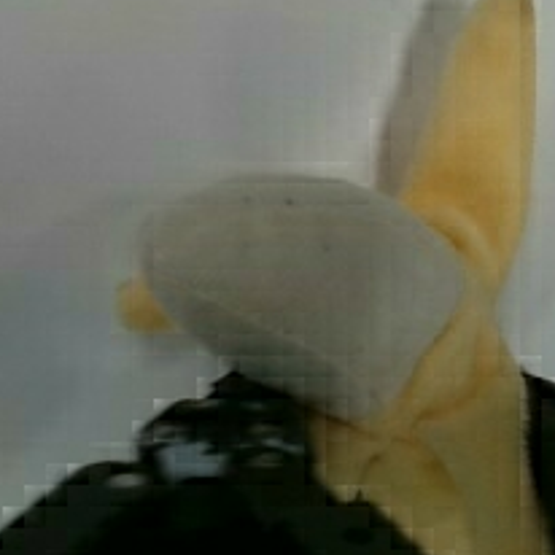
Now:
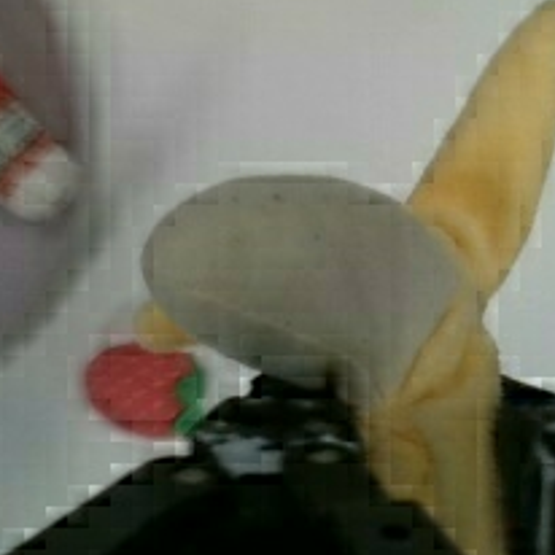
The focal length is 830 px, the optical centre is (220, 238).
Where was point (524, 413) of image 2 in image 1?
on the gripper
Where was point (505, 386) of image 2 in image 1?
on the gripper
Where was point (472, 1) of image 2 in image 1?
out of view
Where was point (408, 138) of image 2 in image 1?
out of view
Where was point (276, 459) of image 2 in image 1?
on the gripper
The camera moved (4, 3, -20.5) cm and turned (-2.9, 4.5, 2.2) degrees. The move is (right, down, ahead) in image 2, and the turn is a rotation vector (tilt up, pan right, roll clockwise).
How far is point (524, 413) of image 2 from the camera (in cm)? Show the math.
In image 1: it moves with the camera, so can't triangulate
Estimated depth ~ 13.8 cm
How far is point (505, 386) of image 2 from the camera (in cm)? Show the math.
In image 1: it moves with the camera, so can't triangulate
Estimated depth ~ 15.1 cm
